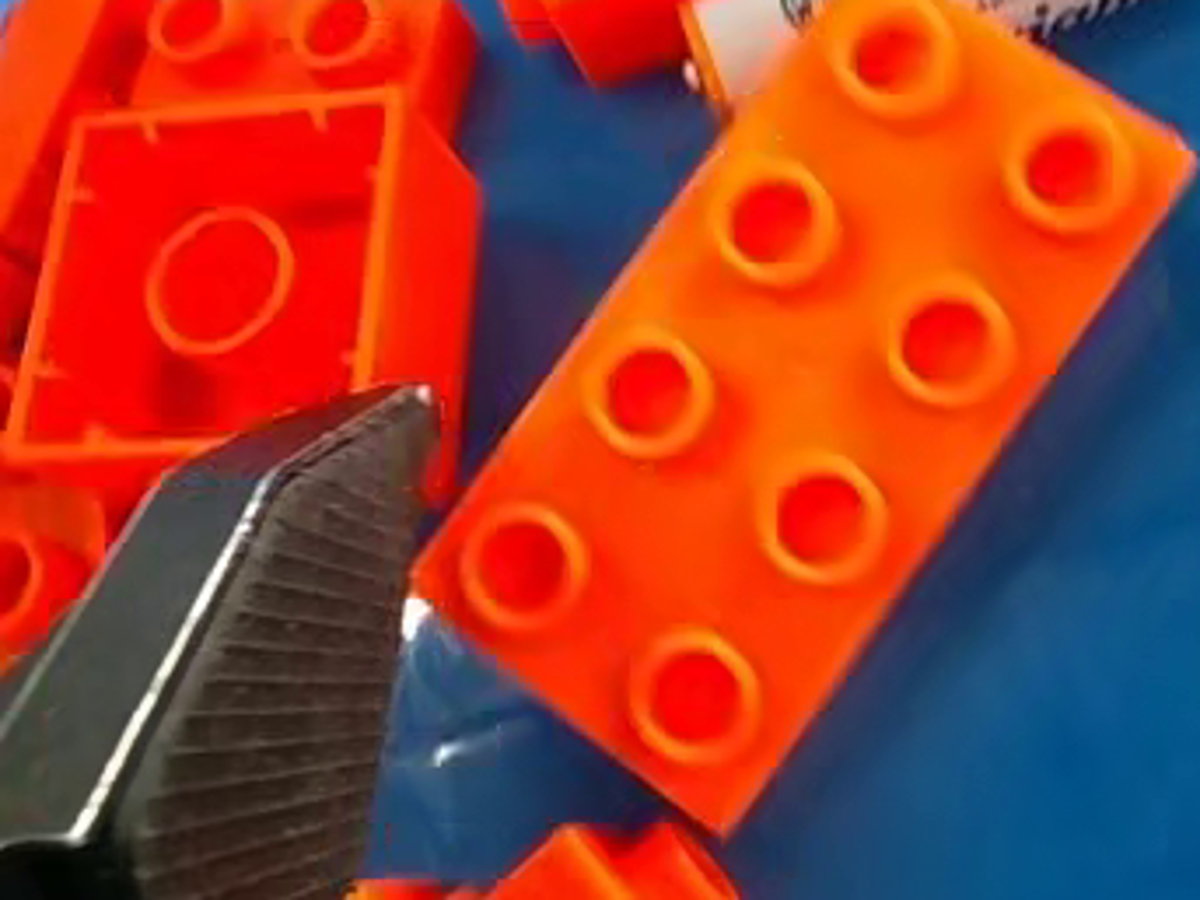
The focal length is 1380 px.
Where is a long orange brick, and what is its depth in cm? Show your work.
Pixel: (809, 390)
Edges: (567, 715), (1032, 45)
Size in pixels = sqrt((1032 - 567)^2 + (715 - 45)^2) = 816 px
Real size ≈ 6.1 cm
Distance from the camera = focal length * real size / size in pixels = 1380 * 6.1 / 816 = 10.3 cm
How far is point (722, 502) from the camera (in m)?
0.104
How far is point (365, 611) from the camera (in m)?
0.088
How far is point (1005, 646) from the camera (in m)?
0.117
